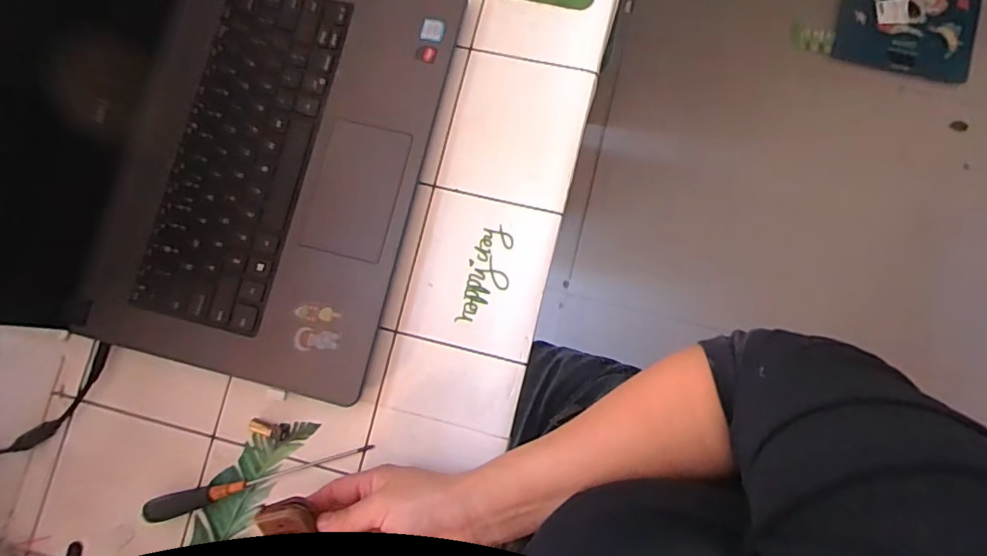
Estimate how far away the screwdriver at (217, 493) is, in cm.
40.9
